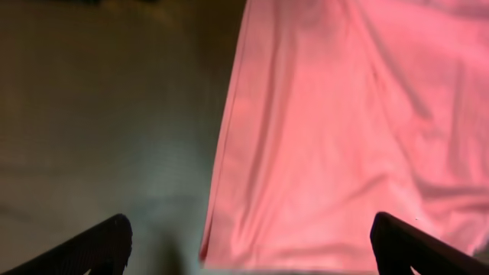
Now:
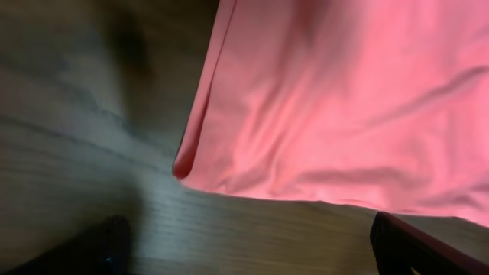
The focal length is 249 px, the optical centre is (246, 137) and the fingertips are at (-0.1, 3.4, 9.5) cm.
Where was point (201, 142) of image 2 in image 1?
[210, 242]
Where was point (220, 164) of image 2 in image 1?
[223, 253]
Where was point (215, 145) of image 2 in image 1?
[218, 242]
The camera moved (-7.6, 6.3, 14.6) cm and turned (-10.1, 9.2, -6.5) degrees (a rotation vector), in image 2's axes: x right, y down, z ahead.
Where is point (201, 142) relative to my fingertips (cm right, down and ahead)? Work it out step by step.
In image 1: (210, 242)
Lens distortion: small
With the camera's turn undone = (210, 242) rotated by (10.1, -9.2, 6.5) degrees = (162, 190)
Shift in y = 190 - 142 = 48 px
Pixels from centre = 190 - 137 = 53 px
Depth = (focal length × move down - pixels from centre × move ahead) / shift = (249 × 6.3 - 53 × 14.6) / 48 = (1568.7 - 773.8) / 48 = 794.9 / 48 = 16.6 cm
Right of the camera = (x - centre x) × depth / focal length = (201 - 246) × 16.6 / 249 = -3.0 cm
Down from the camera = (y - centre y) × depth / focal length = (142 - 137) × 16.6 / 249 = 0.3 cm
From the fingertips = (right, down, depth) - fingertips = (-3.0, 0.3, 16.6) - (-0.1, 3.4, 9.5) = (-2.9, -3.1, 7.1) cm
Is that point where the fingertips would close? no
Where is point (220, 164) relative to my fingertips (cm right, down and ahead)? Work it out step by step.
In image 1: (223, 253)
Lens distortion: small
With the camera's turn undone = (223, 253) rotated by (10.1, -9.2, 6.5) degrees = (174, 200)
Shift in x = 174 - 220 = -46 px
Pixels from centre = 174 - 246 = -72 px
Depth = (focal length × move right - pixels from centre × move ahead) / shift = (249 × (-7.6) - (-72) × 14.6) / (-46) = (-1892.4 - (-1051.2)) / (-46) = -841.2 / (-46) = 18.3 cm
Right of the camera = (x - centre x) × depth / focal length = (220 - 246) × 18.3 / 249 = -1.9 cm
Down from the camera = (y - centre y) × depth / focal length = (164 - 137) × 18.3 / 249 = 2.0 cm
From the fingertips = (right, down, depth) - fingertips = (-1.9, 2.0, 18.3) - (-0.1, 3.4, 9.5) = (-1.8, -1.4, 8.8) cm
Is that point where the fingertips would close? no
